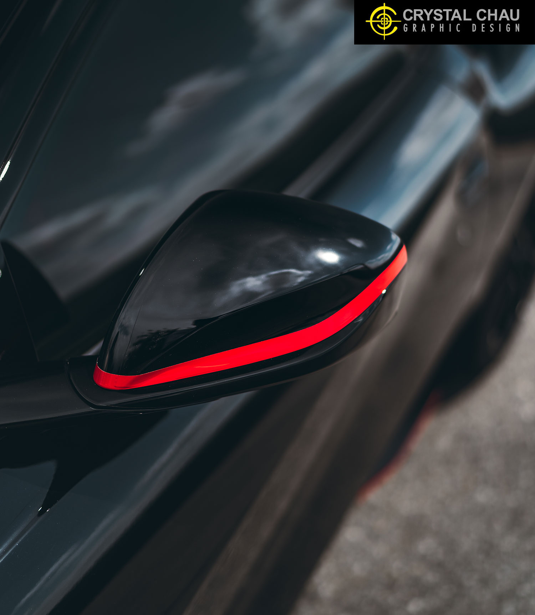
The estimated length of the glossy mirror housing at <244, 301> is 230 mm.
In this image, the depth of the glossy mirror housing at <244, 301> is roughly 527 mm.
